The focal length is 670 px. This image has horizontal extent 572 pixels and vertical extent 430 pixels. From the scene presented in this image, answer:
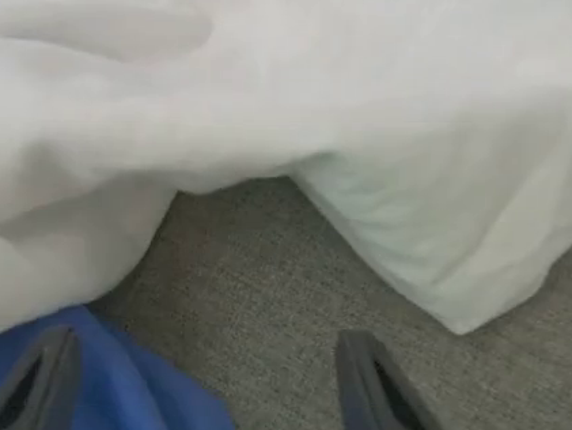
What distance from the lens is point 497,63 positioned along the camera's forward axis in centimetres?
15.4

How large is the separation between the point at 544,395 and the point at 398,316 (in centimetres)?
3.5

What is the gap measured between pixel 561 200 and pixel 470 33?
0.042 meters

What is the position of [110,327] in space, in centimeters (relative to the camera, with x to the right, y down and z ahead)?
(-4.0, 2.6, 14.7)

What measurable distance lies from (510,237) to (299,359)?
2.07 inches

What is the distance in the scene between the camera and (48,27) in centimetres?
16.1

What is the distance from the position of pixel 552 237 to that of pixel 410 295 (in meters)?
0.032

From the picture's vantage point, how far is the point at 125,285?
0.157 meters

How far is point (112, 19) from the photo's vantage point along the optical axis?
16.5 cm

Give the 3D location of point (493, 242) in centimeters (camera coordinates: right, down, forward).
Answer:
(4.4, 0.6, 14.9)

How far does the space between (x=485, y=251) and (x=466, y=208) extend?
0.011 meters

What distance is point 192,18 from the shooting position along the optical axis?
17.1 cm

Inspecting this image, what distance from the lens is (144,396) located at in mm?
131

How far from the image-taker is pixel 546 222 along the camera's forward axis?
0.151 metres

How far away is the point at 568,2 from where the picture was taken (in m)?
0.160

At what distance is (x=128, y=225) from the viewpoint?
152 millimetres

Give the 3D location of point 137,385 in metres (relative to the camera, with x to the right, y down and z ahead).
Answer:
(-0.030, 0.035, 0.131)

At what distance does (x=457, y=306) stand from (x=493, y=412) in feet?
0.078
